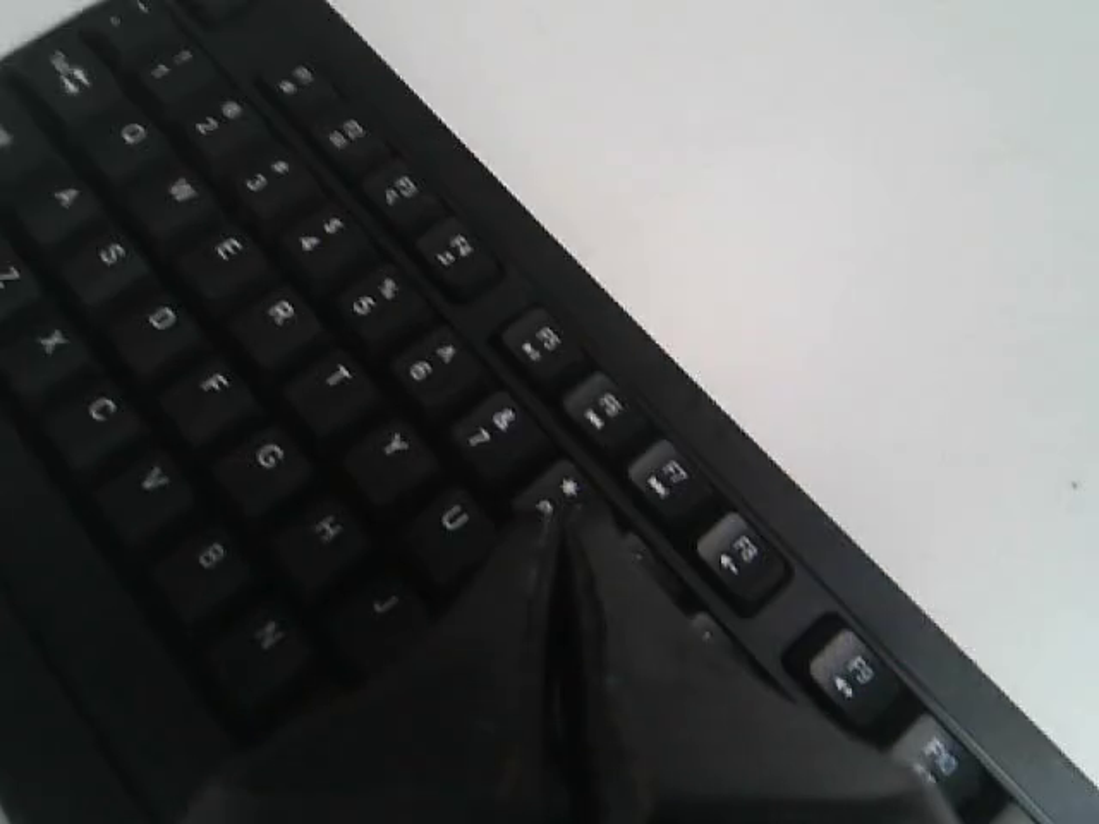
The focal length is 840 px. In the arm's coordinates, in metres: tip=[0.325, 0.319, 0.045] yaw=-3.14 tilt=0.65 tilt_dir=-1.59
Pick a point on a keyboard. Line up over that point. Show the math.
Keyboard: at (303, 359)
Where the gripper would land: (548, 618)
Gap right in the picture ~ -0.050 m
Gap up in the picture ~ 0.049 m
Picture right, in the arm's axes = (cos(yaw), sin(yaw)) = (cos(-3.14), sin(-3.14)) = (-1.000, -0.002)
Picture up, in the arm's axes = (-sin(yaw), cos(yaw)) = (0.002, -1.000)
Move = gap right * picture right + gap up * picture up = -0.050 * (-1.000, -0.002) + 0.049 * (0.002, -1.000) = (0.050, -0.049) m
New position = tip + move = (0.325, 0.319) + (0.050, -0.049) = (0.375, 0.270) m
Distance to move = sqrt(0.050**2 + (-0.049)**2) = 0.070 m
Already lined up (within 0.02 m)? 0.070 >= 0.02, so no
